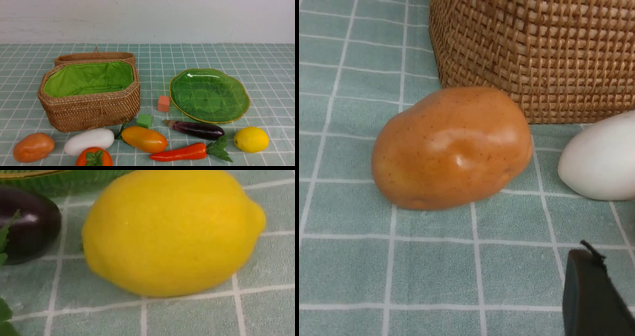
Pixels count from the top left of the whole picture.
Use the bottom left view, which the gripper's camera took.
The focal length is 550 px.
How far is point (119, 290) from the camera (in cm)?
29.3
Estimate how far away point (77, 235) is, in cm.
32.8
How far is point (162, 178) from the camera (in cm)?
26.0
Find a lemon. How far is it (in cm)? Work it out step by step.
Position in the image: (172, 229)
Edge pixels: (82, 229), (264, 229)
Span in pixels = 264 - 82 = 182 px
Real span: about 9.0 cm
Depth = focal length * real span / span in pixels = 550 * 9.0 / 182 = 27.2 cm
